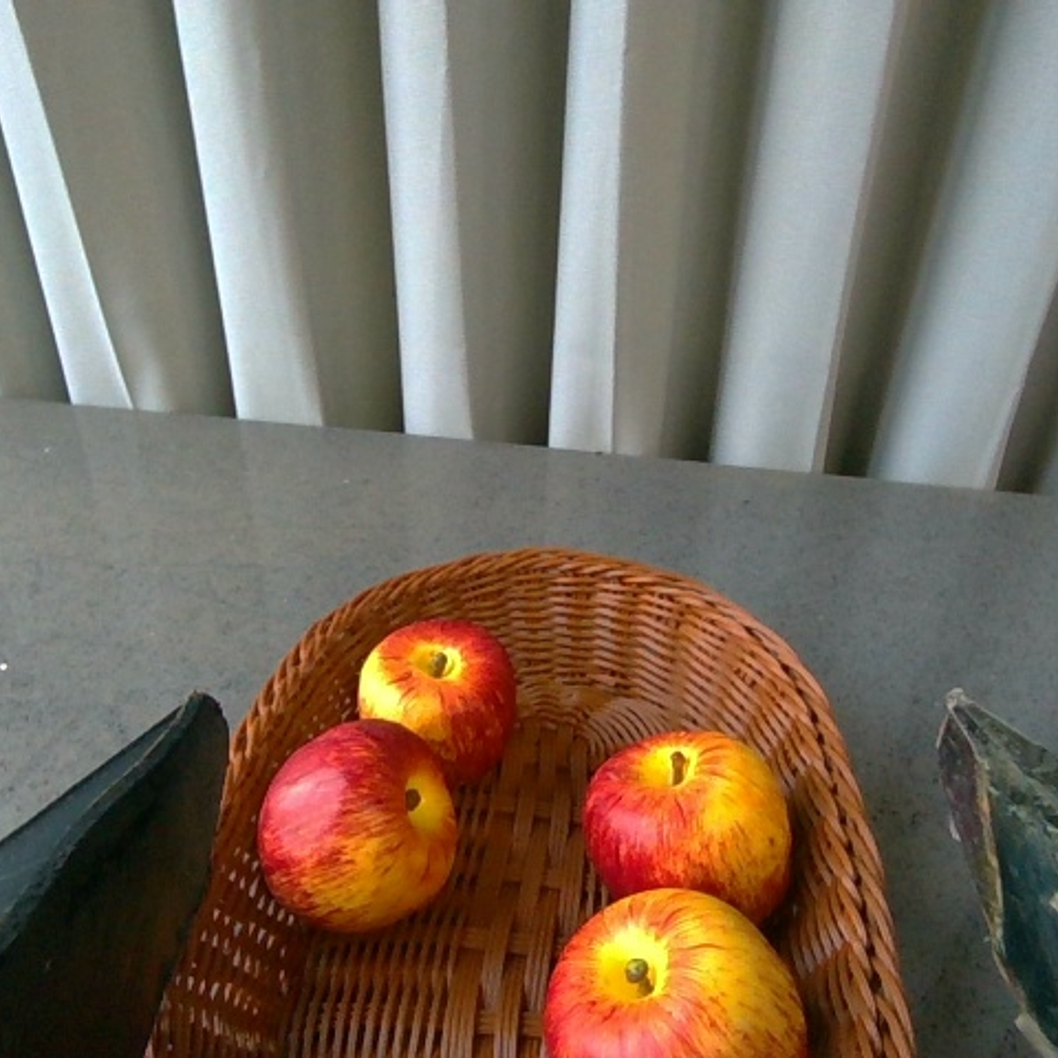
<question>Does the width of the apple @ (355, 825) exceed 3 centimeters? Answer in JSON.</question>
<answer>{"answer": true}</answer>
